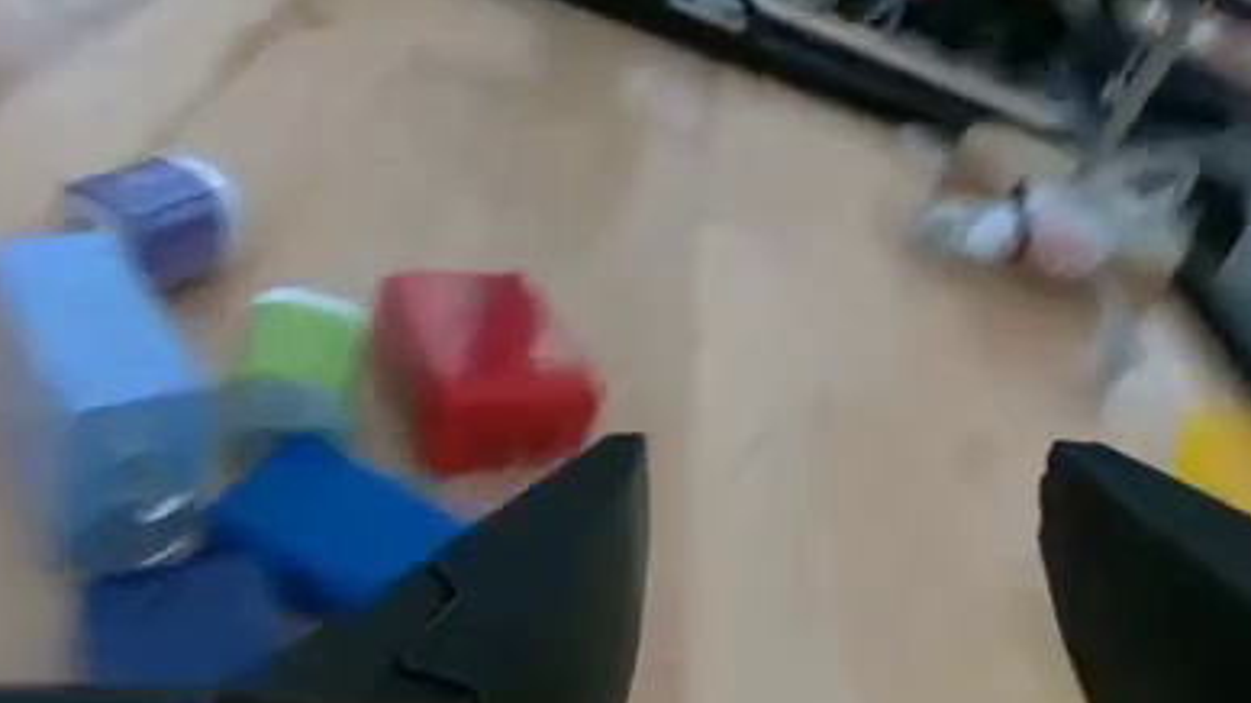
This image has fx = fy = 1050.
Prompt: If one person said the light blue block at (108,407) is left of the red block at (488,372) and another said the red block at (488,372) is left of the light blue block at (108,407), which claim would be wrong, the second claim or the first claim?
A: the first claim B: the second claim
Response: B

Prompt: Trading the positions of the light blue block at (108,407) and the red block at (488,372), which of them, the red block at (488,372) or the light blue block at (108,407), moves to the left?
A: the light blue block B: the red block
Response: B

